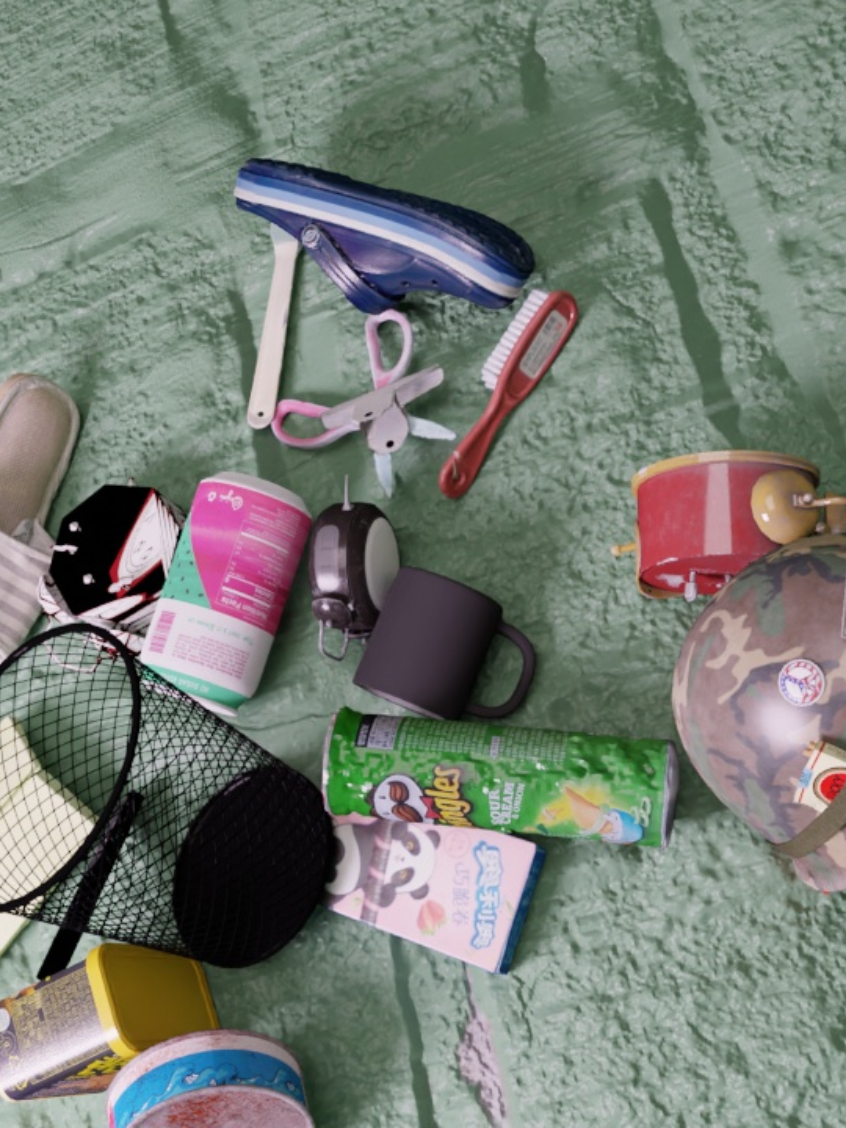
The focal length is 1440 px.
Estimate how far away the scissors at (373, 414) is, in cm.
108.4
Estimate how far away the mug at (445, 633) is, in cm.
98.7
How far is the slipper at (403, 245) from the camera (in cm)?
109.2
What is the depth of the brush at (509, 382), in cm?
105.0
